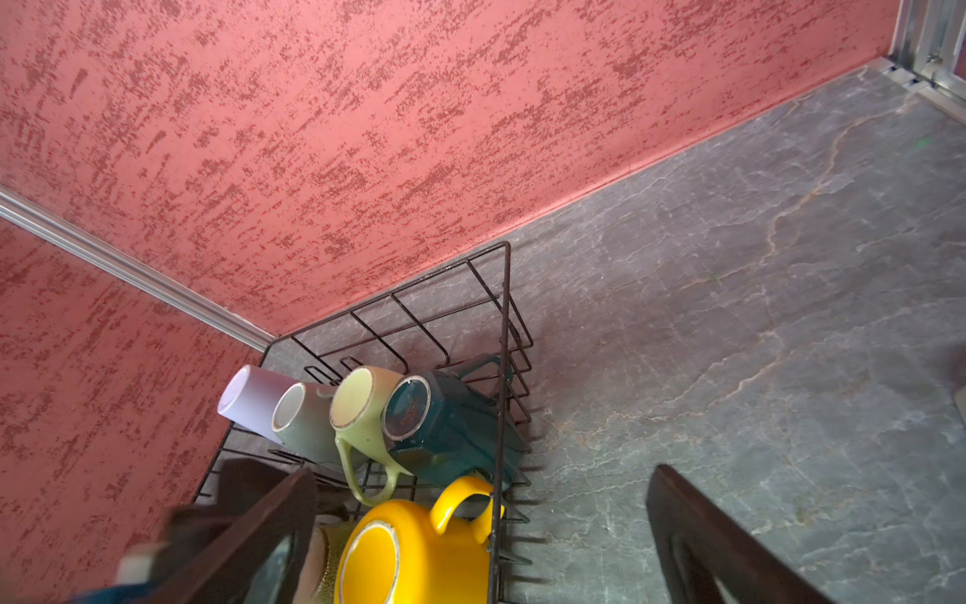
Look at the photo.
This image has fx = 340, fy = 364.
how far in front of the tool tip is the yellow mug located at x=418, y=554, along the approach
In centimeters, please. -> roughly 5.8 cm
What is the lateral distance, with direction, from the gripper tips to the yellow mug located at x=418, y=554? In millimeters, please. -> left 38 mm
